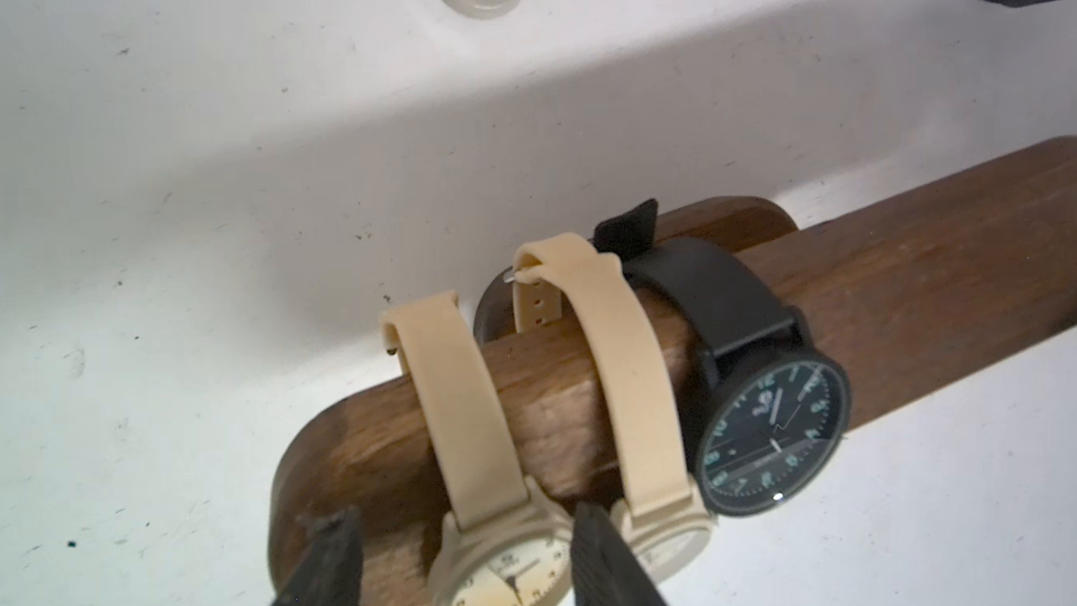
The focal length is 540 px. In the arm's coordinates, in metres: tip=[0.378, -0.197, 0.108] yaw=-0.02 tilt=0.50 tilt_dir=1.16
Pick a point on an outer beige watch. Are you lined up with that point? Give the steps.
Outer beige watch: pixel (502, 582)
Spot straight below the gripper: (467, 525)
Gap right in the image ≈ 0.007 m
Gap up in the image ≈ -0.012 m
Image right, in the arm's axes = (cos(yaw), sin(yaw)) = (cos(-0.02), sin(-0.02)) = (1.000, -0.020)
Image up, in the arm's axes = (-sin(yaw), cos(yaw)) = (0.020, 1.000)
Move = gap right × image right + gap up × image up = 0.007 × (1.000, -0.020) + (-0.012) × (0.020, 1.000) = (0.007, -0.012) m
Target = tip + move = (0.378, -0.197) + (0.007, -0.012) = (0.385, -0.209) m
Length of the move = √(0.007² + (-0.012)²) = 0.014 m
Lined up (within 0.02 m)? 0.014 < 0.02, so yes
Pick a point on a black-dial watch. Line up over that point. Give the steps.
Black-dial watch: pixel (767, 439)
Spot straight below the gripper: (467, 525)
Gap right in the image ≈ 0.066 m
Gap up in the image ≈ 0.008 m
Image right, in the arm's axes = (cos(yaw), sin(yaw)) = (cos(-0.02), sin(-0.02)) = (1.000, -0.020)
Image up, in the arm's axes = (-sin(yaw), cos(yaw)) = (0.020, 1.000)
Move = gap right × image right + gap up × image up = 0.066 × (1.000, -0.020) + 0.008 × (0.020, 1.000) = (0.066, 0.007) m
Target = tip + move = (0.378, -0.197) + (0.066, 0.007) = (0.444, -0.190) m
Length of the move = √(0.066² + 0.007²) = 0.066 m
Lined up to begin with (within 0.02 m)? 0.066 ≥ 0.02, so no
